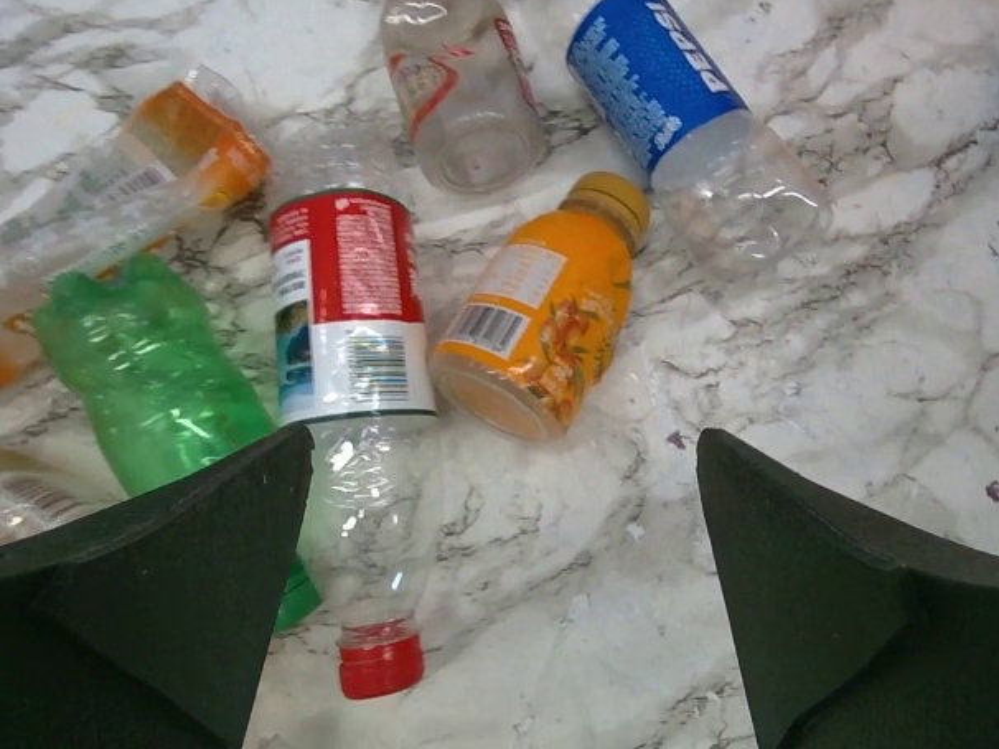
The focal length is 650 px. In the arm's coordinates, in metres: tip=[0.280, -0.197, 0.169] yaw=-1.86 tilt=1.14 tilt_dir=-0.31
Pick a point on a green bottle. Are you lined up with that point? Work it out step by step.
Green bottle: pixel (129, 343)
Going straight down, the gripper lands at: (506, 489)
Gap right in the picture ≈ -0.143 m
Gap up in the picture ≈ 0.050 m
Picture right, in the arm's axes = (cos(yaw), sin(yaw)) = (cos(-1.86), sin(-1.86)) = (-0.285, -0.958)
Picture up, in the arm's axes = (-sin(yaw), cos(yaw)) = (0.958, -0.285)
Move = gap right × picture right + gap up × picture up = -0.143 × (-0.285, -0.958) + 0.050 × (0.958, -0.285) = (0.089, 0.123) m
Target = tip + move = (0.280, -0.197) + (0.089, 0.123) = (0.369, -0.074) m
Length of the move = √(0.089² + 0.123²) = 0.152 m
Lined up (within 0.02 m)? 0.152 ≥ 0.02, so no
